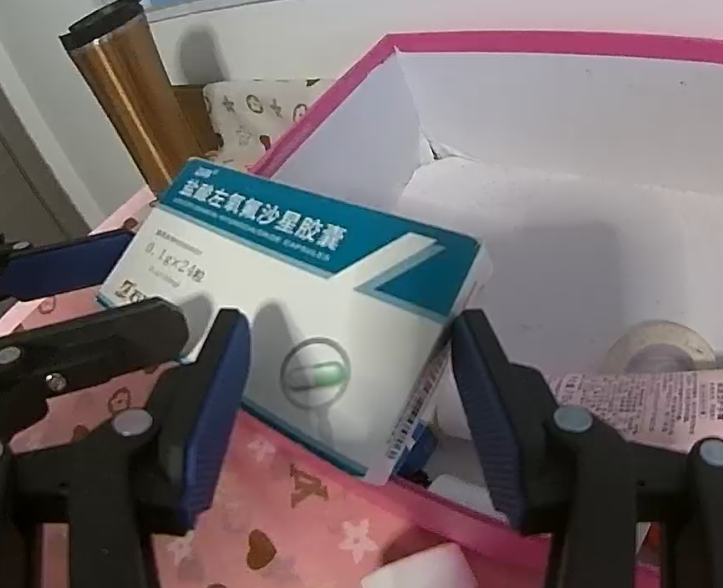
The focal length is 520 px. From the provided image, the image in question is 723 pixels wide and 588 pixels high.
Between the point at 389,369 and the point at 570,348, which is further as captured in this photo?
the point at 570,348

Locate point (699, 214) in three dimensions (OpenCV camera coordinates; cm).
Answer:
(20.1, -3.7, 25.6)

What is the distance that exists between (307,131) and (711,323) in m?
0.241

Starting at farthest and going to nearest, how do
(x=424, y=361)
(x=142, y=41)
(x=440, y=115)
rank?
(x=142, y=41), (x=440, y=115), (x=424, y=361)

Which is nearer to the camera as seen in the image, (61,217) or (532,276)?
(532,276)

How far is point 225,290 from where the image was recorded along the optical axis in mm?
146

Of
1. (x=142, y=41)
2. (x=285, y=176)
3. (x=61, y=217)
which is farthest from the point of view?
(x=61, y=217)

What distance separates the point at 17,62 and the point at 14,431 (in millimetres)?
1350

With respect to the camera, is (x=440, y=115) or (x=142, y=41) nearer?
(x=440, y=115)

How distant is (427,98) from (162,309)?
26.4 cm

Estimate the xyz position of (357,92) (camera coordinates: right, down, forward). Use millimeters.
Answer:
(-2, -122, 296)

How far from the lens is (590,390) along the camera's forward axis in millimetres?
191

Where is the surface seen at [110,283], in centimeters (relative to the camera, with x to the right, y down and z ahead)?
(-8.7, -0.1, 16.6)

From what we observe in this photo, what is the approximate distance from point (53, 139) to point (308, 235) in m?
1.420

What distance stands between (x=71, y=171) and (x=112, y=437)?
4.923ft

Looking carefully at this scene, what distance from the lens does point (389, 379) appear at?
120 millimetres

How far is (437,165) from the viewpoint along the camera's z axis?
1.194ft

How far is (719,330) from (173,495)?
0.250 m

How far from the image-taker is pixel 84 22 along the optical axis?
0.359 meters

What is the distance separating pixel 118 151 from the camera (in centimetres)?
96.2

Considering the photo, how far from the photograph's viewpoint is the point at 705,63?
0.657 feet

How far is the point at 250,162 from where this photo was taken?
47.9 centimetres

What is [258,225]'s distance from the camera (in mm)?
151
